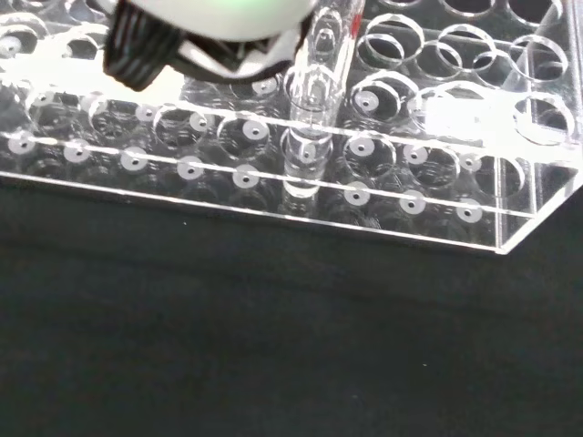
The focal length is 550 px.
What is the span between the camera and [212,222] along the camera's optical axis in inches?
9.12

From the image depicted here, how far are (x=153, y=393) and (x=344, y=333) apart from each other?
74 mm

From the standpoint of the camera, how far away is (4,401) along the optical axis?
0.649 ft

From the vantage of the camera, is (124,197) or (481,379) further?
(124,197)

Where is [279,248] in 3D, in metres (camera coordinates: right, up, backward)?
(-0.006, -0.012, -0.229)

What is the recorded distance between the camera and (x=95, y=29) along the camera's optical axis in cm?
20.2

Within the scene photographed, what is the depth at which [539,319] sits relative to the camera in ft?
0.73

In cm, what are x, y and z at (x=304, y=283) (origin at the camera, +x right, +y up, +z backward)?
(0.4, -2.6, -22.3)

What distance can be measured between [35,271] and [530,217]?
188 mm

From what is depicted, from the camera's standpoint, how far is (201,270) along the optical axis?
22.3cm

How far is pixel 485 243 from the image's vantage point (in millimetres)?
234

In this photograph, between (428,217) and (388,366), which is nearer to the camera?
(388,366)

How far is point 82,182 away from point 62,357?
72 mm

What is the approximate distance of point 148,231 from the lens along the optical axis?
22.8 cm

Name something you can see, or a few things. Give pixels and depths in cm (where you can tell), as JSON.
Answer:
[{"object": "clear tube", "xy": [311, 119]}, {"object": "rack", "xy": [437, 164], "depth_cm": 22.4}]

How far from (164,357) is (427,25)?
0.15m

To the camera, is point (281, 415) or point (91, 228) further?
point (91, 228)

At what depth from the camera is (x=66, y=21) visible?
0.20 meters
